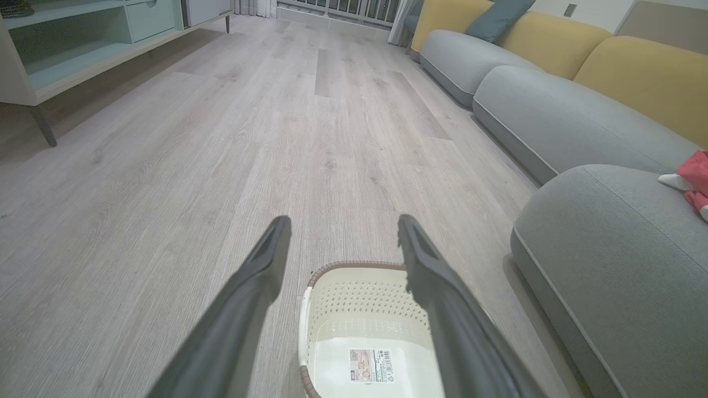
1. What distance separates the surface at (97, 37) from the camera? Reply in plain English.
The z-distance from the camera to the surface at (97, 37) is 1039 millimetres.
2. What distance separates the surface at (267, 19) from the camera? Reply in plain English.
The z-distance from the camera to the surface at (267, 19) is 3248 millimetres.
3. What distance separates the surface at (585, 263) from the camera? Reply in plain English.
The z-distance from the camera to the surface at (585, 263) is 524 millimetres.
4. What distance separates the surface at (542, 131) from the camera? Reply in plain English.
The z-distance from the camera to the surface at (542, 131) is 1186 millimetres.
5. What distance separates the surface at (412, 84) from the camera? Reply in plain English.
The z-distance from the camera to the surface at (412, 84) is 2198 millimetres.
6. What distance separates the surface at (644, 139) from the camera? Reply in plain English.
The z-distance from the camera to the surface at (644, 139) is 866 millimetres.
